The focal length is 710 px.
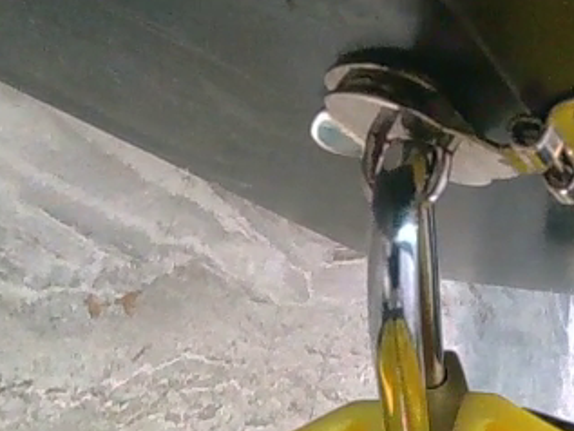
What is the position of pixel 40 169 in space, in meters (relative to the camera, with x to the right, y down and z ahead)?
(-0.041, -0.008, 0.126)

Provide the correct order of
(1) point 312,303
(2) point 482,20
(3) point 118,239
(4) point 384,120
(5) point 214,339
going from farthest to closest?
(1) point 312,303, (5) point 214,339, (3) point 118,239, (4) point 384,120, (2) point 482,20

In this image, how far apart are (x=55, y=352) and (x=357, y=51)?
88 millimetres

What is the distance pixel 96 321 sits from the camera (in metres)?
0.142

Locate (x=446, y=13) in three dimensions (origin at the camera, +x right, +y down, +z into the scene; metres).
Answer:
(0.014, -0.018, 0.061)

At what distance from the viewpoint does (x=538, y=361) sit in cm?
35.1

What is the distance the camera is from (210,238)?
0.162 m

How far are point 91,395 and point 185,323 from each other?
0.025m

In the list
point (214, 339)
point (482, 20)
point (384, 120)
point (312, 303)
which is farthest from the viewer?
point (312, 303)

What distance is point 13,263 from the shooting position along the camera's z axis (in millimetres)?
126

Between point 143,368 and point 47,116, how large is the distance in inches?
2.23

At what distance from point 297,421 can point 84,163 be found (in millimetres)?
102

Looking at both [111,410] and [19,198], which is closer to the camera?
[19,198]

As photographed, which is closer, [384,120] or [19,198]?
[384,120]

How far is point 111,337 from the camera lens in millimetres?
145

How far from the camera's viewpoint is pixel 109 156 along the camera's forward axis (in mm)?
136

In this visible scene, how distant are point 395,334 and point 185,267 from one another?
0.087 m

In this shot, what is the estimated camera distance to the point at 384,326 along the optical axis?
77mm

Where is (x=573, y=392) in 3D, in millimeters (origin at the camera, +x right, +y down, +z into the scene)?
(166, 103, 400)

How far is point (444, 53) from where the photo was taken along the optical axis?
0.069 m

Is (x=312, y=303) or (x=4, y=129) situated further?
(x=312, y=303)

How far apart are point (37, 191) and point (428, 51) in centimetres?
8.0

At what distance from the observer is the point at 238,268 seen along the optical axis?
0.171 m
